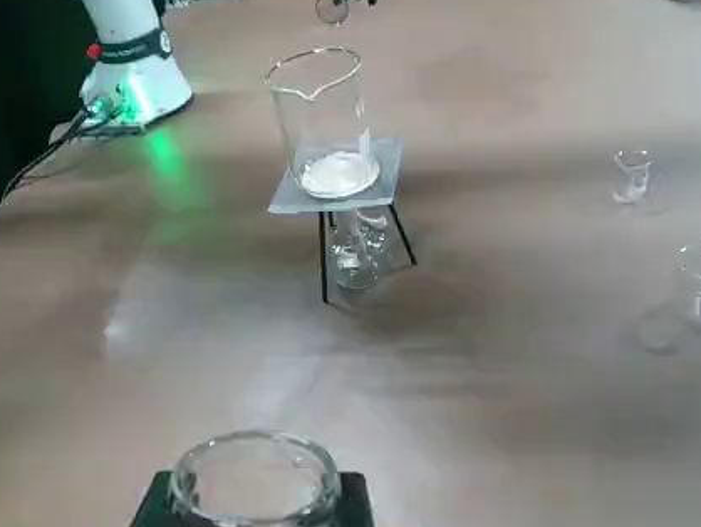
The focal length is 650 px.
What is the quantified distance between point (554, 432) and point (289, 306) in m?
0.31

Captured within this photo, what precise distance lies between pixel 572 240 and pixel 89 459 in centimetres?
55.7

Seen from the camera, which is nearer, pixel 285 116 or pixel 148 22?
pixel 285 116

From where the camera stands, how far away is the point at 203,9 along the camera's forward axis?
5.467 ft

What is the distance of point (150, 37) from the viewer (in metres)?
1.11

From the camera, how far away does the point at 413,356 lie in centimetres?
64.5

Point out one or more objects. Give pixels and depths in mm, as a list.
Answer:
- conical flask (255, 509): 139 mm

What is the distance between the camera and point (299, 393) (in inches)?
24.86

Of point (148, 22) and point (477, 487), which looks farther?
point (148, 22)

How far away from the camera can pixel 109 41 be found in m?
1.09

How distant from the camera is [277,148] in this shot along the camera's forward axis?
101.6cm

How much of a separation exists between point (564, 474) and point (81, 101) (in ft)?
3.46

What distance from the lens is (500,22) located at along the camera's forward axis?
123.8cm

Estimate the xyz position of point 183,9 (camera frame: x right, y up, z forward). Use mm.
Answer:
(-444, 675, 1701)

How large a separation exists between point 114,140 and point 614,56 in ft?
2.80

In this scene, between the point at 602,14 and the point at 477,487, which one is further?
the point at 602,14

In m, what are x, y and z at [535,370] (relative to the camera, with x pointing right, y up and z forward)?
(0.169, -0.098, 0.609)

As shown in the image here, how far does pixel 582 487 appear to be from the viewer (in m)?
0.52
